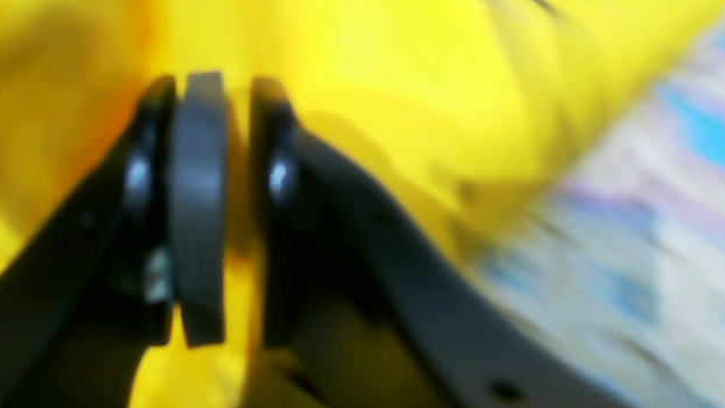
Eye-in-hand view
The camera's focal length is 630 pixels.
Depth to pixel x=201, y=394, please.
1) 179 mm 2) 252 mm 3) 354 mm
1)
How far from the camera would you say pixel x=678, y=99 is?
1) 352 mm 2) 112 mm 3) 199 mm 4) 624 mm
3)
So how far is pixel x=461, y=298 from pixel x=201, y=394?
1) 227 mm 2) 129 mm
2)
